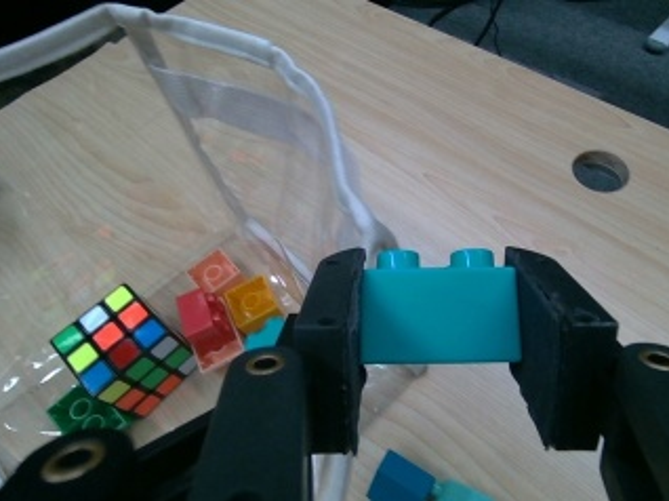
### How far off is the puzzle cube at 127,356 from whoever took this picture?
27.5 cm

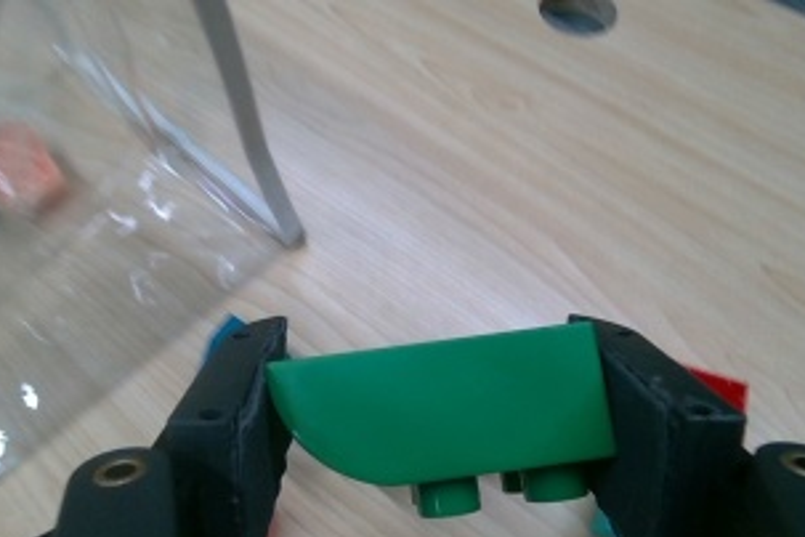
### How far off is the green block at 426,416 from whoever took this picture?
8.3 cm

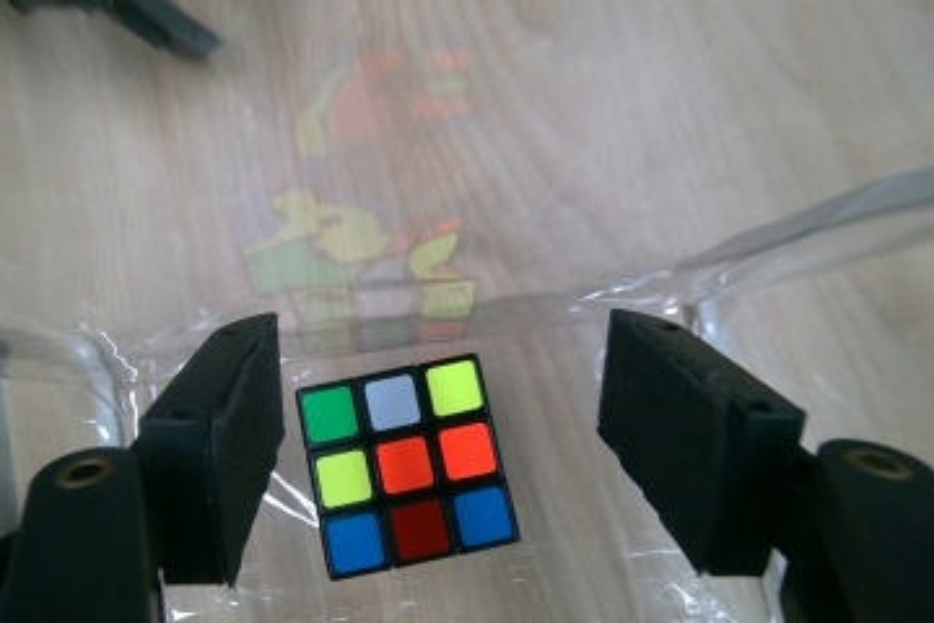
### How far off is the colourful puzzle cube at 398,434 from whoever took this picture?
16.3 cm

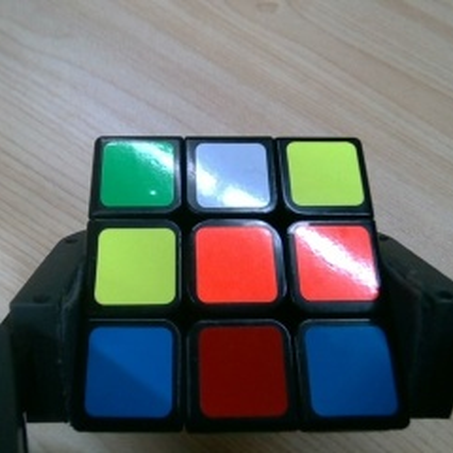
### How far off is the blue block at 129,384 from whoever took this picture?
6.7 cm

